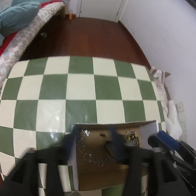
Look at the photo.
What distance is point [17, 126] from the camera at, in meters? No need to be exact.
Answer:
0.16 m
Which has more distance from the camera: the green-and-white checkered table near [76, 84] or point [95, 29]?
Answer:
point [95, 29]
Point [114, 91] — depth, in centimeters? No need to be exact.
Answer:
26 cm
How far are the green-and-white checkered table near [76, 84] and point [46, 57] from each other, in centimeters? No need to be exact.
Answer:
83 cm
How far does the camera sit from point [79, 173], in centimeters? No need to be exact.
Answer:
16 cm
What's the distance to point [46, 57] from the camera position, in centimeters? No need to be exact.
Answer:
79 cm
